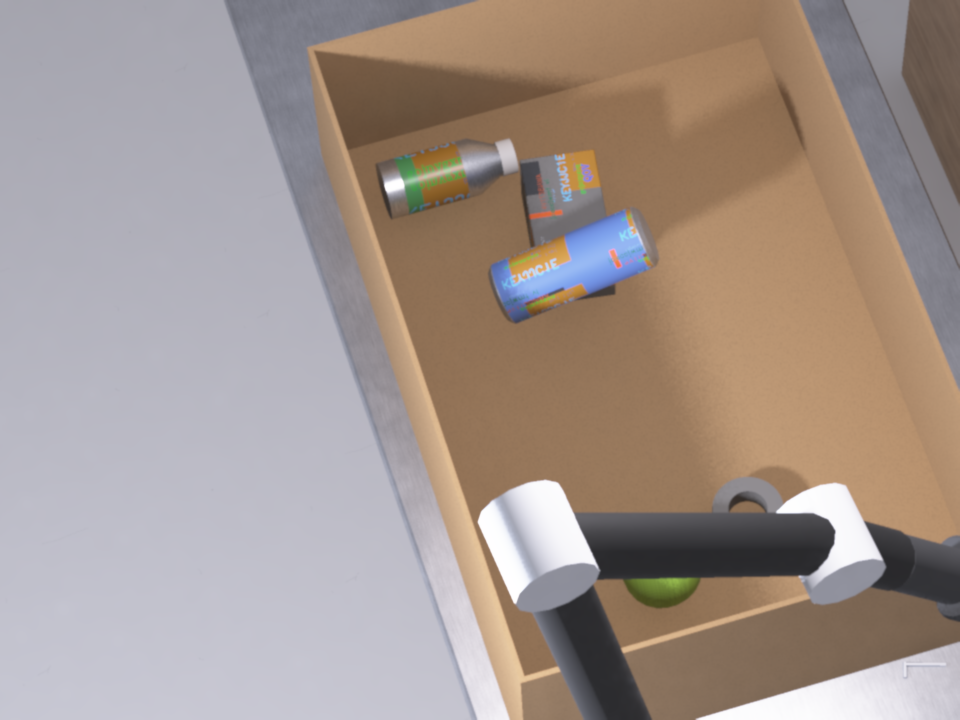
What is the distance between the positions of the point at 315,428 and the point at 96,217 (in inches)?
14.26

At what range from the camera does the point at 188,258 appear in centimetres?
432.0

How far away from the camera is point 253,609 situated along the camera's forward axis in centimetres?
411.6

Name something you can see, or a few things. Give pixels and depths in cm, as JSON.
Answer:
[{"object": "bottle", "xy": [443, 174], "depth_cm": 334.6}]

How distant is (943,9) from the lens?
414.3 cm

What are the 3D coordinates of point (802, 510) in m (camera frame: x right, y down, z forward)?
(0.217, 0.101, 2.659)

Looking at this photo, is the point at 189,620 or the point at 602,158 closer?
the point at 602,158

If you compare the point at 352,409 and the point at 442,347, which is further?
the point at 352,409

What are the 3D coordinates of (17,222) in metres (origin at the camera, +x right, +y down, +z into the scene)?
(-0.508, -0.151, 4.349)

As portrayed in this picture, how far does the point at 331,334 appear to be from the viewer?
426.8 cm

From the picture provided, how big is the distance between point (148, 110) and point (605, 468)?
129.8 centimetres

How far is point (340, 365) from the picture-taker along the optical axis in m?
4.25

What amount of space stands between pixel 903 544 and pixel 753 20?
2.757 feet

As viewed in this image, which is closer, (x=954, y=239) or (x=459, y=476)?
(x=459, y=476)

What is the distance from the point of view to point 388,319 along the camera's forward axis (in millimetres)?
3227

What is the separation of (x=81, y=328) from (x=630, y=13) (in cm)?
110.8

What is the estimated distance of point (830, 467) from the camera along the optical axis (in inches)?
128.09

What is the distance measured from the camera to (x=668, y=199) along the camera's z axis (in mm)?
3381
